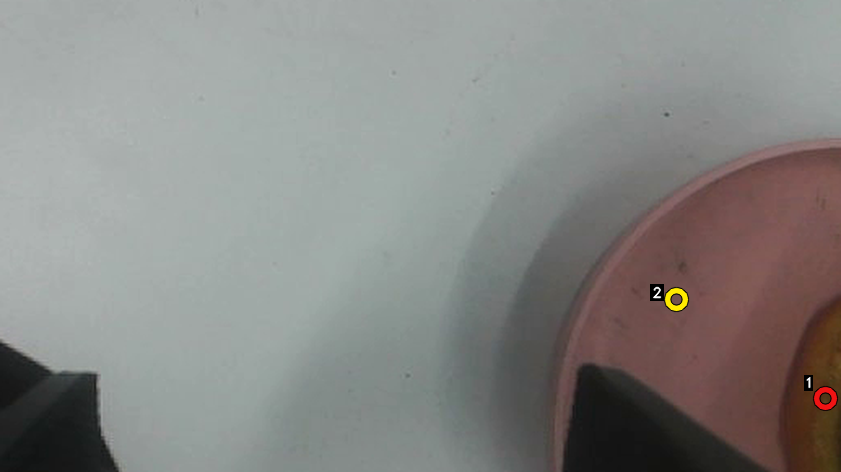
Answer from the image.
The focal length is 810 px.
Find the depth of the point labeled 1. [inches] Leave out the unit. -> 10.7
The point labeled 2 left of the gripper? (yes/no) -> no
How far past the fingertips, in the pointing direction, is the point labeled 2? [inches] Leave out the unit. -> 6.3
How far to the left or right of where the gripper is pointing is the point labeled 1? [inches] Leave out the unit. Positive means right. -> +6.5
